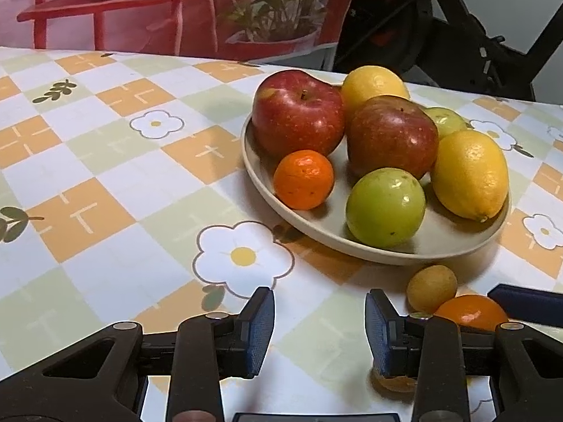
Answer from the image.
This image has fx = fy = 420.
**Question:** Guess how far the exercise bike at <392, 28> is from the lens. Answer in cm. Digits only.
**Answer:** 125.7

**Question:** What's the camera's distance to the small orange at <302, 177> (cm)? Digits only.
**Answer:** 24.6

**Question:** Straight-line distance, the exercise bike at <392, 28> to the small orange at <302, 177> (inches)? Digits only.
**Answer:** 46.1

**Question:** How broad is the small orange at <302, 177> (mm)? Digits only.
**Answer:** 36

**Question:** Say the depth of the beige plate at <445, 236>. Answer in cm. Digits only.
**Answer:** 27.0

